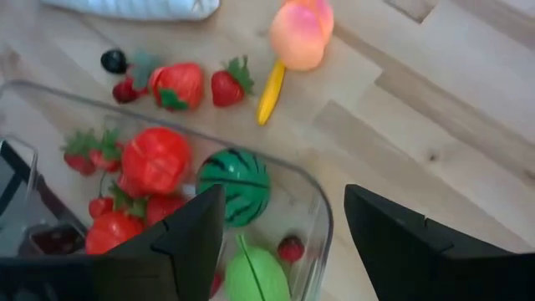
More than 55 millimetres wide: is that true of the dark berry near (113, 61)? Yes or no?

No.

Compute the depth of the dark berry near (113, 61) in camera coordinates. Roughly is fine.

27 centimetres.

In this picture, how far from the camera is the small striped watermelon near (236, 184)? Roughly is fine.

20 centimetres.

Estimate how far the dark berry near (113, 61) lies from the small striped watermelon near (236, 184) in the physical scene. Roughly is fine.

19 centimetres.

